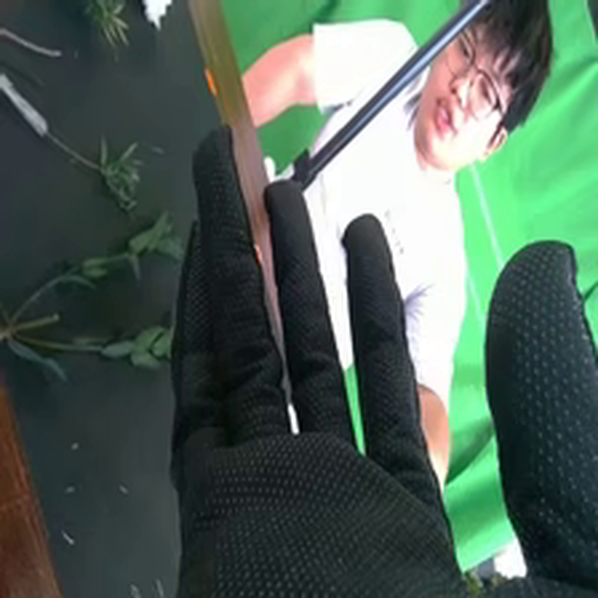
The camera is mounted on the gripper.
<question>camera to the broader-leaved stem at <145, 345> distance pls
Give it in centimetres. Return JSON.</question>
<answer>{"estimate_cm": 19.9}</answer>
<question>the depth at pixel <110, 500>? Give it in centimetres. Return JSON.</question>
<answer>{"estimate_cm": 15.7}</answer>
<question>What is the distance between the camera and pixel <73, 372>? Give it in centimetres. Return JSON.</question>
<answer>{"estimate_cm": 15.6}</answer>
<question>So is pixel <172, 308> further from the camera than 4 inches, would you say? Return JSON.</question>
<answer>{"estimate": true}</answer>
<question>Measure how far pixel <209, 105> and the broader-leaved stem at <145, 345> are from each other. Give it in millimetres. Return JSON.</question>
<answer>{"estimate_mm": 241}</answer>
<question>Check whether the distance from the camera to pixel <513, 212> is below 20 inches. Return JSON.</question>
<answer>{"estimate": false}</answer>
